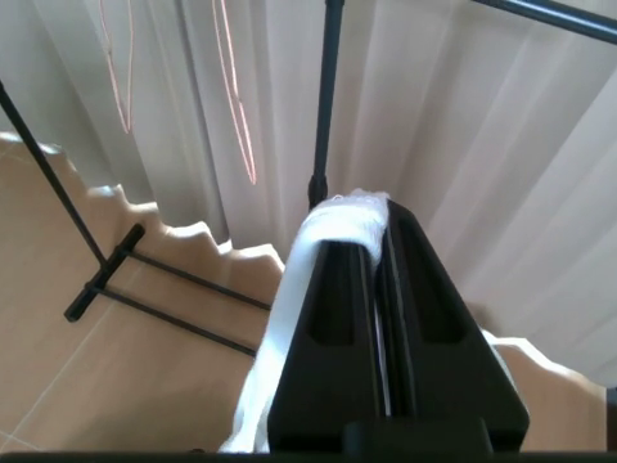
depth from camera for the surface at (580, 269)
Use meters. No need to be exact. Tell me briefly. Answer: The surface at (580, 269) has a depth from the camera of 0.97 meters.
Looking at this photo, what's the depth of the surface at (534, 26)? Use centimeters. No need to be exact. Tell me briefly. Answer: The surface at (534, 26) is at a depth of 62 centimeters.
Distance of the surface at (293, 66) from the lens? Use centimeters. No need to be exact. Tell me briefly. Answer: The surface at (293, 66) has a depth from the camera of 87 centimeters.
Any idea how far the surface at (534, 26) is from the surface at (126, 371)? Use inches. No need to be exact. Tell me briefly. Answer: The real-world distance between the surface at (534, 26) and the surface at (126, 371) is approximately 55 inches.
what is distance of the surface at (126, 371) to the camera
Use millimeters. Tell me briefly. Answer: The surface at (126, 371) lies at roughly 1347 millimeters from the camera.
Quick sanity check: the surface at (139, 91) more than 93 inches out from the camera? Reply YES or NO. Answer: NO
